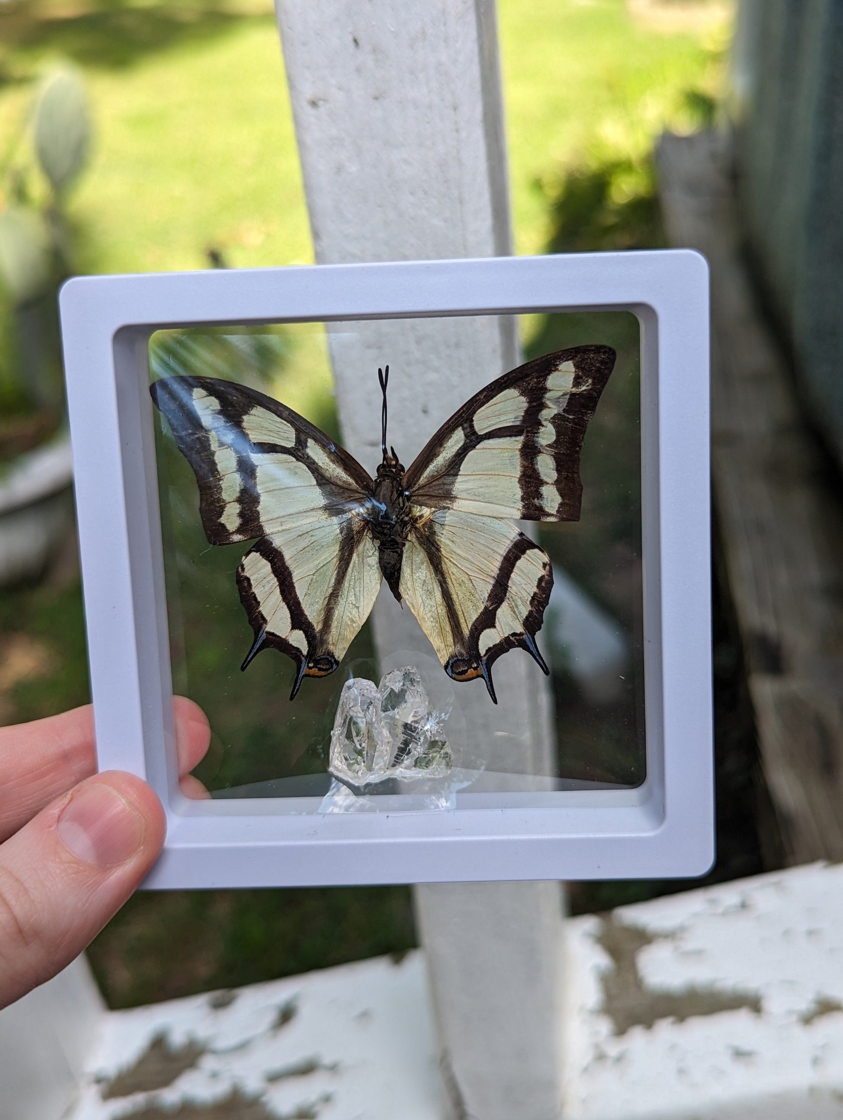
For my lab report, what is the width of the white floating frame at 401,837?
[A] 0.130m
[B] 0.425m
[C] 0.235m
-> A
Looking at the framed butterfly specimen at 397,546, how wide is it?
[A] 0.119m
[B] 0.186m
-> A
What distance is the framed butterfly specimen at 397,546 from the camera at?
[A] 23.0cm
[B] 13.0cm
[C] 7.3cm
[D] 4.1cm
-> A
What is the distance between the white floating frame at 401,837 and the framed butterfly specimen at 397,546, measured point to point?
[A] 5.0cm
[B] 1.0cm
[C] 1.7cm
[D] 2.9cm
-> A
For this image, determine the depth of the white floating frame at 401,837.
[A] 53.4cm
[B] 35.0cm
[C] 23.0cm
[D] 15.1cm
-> C
